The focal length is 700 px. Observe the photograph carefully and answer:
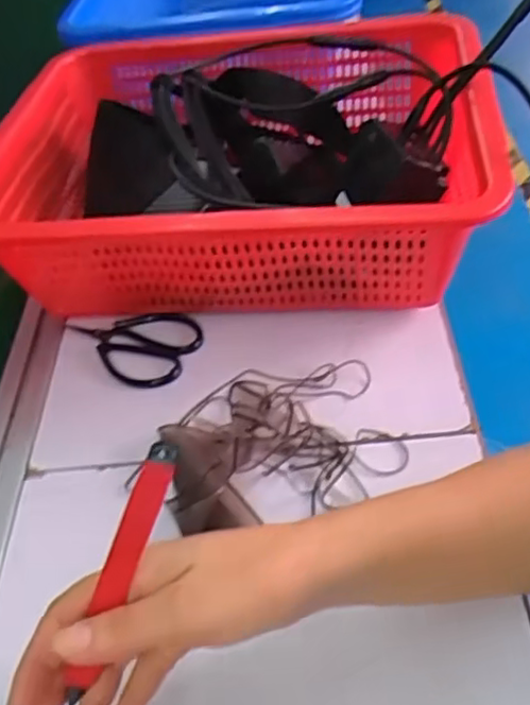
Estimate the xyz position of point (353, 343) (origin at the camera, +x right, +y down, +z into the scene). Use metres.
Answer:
(0.065, -0.007, 0.514)

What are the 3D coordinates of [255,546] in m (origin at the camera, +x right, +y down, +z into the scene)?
(-0.004, 0.083, 0.299)

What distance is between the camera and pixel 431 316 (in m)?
0.516

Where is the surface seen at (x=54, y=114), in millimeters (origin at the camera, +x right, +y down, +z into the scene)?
(-199, -225, 658)

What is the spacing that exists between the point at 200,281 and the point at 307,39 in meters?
0.249

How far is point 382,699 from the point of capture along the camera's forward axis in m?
0.359

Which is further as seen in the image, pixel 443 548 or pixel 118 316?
pixel 118 316

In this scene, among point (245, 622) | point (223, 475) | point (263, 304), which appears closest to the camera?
point (245, 622)

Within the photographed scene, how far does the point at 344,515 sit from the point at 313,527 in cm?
1.7

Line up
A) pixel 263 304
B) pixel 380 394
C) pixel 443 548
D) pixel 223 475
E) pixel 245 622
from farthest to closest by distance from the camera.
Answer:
pixel 263 304, pixel 380 394, pixel 223 475, pixel 443 548, pixel 245 622

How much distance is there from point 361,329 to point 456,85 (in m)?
0.196

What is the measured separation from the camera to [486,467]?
1.150 ft

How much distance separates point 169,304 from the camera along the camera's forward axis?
1.778 feet

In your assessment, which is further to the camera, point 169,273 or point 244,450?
point 169,273

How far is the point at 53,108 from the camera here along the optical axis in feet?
2.142

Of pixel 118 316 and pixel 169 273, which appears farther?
pixel 118 316

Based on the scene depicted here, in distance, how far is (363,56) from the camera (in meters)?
0.611

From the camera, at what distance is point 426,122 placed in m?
0.542

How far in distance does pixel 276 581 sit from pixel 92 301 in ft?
1.061

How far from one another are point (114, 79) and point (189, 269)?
27.8 cm

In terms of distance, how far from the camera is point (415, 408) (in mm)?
467

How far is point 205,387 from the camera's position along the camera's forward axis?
50.5cm

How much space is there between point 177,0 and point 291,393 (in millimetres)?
694
